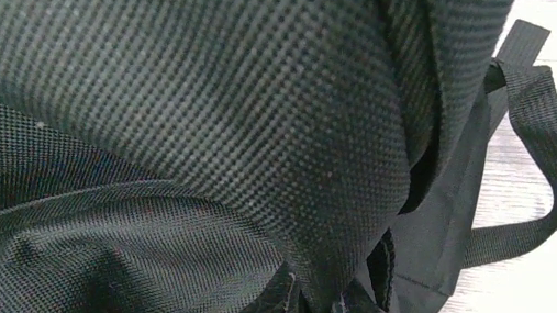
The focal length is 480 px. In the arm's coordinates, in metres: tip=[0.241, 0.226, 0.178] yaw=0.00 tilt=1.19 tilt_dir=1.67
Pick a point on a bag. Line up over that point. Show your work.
Bag: pixel (157, 125)
Spot straight below the gripper: (317, 273)
Gap right in the picture: about -0.005 m
Gap up in the picture: about 0.009 m
Picture right, in the arm's axes = (cos(yaw), sin(yaw)) = (cos(0.00), sin(0.00)) = (1.000, 0.000)
Picture up, in the arm's axes = (-sin(yaw), cos(yaw)) = (0.000, 1.000)
Move = gap right * picture right + gap up * picture up = -0.005 * (1.000, 0.000) + 0.009 * (0.000, 1.000) = (-0.005, 0.009) m
New position = tip + move = (0.241, 0.226) + (-0.005, 0.009) = (0.236, 0.235) m
Distance to move = sqrt((-0.005)^2 + 0.009^2) = 0.010 m
Lined up before moving (within 0.02 m)? 0.010 < 0.02, so yes
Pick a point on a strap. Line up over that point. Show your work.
Strap: pixel (497, 243)
Spot straight below the gripper: (317, 273)
Gap right in the picture: about 0.075 m
Gap up in the picture: about 0.046 m
Picture right, in the arm's axes = (cos(yaw), sin(yaw)) = (cos(0.00), sin(0.00)) = (1.000, 0.000)
Picture up, in the arm's axes = (-sin(yaw), cos(yaw)) = (0.000, 1.000)
Move = gap right * picture right + gap up * picture up = 0.075 * (1.000, 0.000) + 0.046 * (0.000, 1.000) = (0.075, 0.046) m
New position = tip + move = (0.241, 0.226) + (0.075, 0.046) = (0.316, 0.272) m
Distance to move = sqrt(0.075^2 + 0.046^2) = 0.088 m
Lined up before moving (within 0.02 m)? 0.088 >= 0.02, so no
